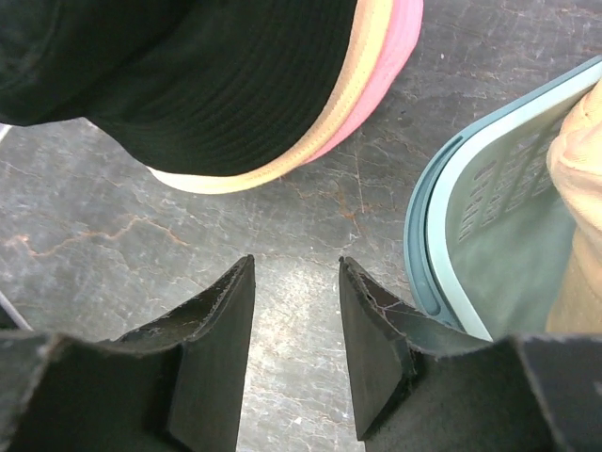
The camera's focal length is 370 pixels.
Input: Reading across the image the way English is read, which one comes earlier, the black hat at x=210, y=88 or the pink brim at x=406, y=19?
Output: the black hat
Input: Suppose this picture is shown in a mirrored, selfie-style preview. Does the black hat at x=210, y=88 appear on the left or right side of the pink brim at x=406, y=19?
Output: right
